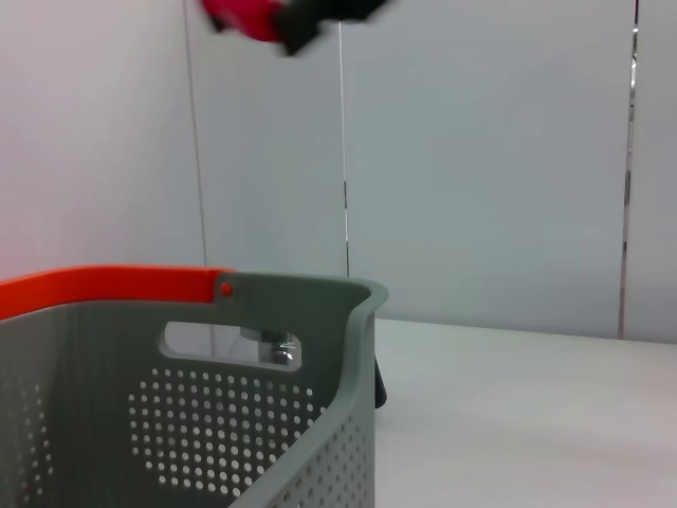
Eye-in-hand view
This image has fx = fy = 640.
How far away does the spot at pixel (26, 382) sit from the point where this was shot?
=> Approx. 17 in
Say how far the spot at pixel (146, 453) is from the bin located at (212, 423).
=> Approx. 2 in
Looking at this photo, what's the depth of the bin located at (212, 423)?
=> Approx. 17 in
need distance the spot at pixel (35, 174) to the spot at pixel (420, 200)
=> Approx. 23 in
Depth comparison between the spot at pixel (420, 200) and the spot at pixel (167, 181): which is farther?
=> The spot at pixel (420, 200)
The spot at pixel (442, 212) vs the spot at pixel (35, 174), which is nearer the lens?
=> The spot at pixel (35, 174)
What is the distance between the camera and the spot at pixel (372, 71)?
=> Approx. 37 in
